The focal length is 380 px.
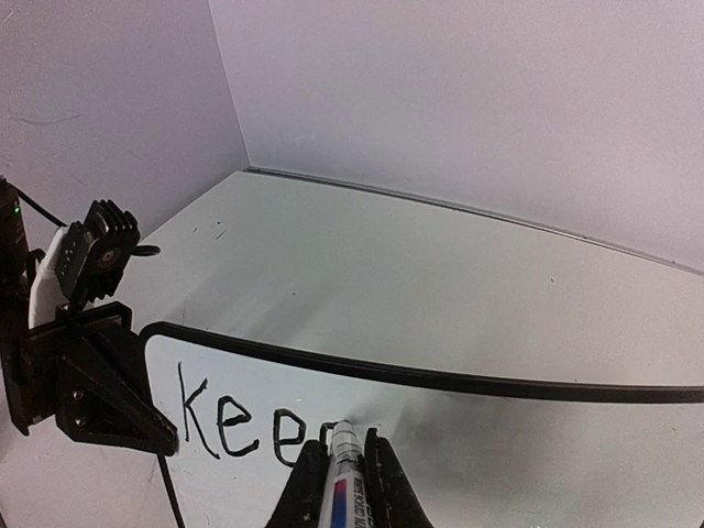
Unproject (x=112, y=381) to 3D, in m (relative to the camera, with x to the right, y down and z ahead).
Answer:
(-0.121, 0.060, 0.167)

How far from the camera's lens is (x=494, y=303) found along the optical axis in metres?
0.405

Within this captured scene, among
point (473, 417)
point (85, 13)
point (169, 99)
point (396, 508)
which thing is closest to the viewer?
point (396, 508)

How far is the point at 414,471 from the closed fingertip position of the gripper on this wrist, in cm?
5.3

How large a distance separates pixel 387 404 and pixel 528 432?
52mm

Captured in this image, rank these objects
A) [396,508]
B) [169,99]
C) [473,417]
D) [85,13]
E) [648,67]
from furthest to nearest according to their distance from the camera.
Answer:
[169,99] > [85,13] > [648,67] > [473,417] > [396,508]

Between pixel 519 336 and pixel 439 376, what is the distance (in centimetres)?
29.0

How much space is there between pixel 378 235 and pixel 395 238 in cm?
2.4

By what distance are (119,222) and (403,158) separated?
51.4cm

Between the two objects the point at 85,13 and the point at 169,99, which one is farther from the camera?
the point at 169,99

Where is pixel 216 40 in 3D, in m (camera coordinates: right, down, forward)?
(-0.256, -0.452, 0.638)

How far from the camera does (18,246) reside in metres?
0.185

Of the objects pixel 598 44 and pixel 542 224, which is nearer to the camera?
pixel 598 44

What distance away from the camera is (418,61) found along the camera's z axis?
0.484 m

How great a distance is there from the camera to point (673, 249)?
0.411 meters

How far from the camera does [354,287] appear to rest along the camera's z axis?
45.9 centimetres

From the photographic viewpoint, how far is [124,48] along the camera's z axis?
1.615 feet

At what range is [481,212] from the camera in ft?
1.890

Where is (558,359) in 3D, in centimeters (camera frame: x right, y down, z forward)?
(21.6, 9.4, 33.4)

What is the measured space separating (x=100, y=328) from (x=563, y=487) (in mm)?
246

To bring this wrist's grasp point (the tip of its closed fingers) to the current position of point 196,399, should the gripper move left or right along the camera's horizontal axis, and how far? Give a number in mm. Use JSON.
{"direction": "left", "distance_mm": 71}

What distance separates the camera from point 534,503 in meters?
0.118

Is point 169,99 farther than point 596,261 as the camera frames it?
Yes

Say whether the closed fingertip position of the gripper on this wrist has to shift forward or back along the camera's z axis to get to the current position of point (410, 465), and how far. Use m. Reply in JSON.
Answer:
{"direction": "forward", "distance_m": 0.037}

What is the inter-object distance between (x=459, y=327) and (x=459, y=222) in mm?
195

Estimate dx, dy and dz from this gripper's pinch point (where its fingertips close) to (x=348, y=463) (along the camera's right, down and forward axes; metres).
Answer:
(-0.001, -0.004, -0.012)

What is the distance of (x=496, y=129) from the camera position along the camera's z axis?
0.486 m
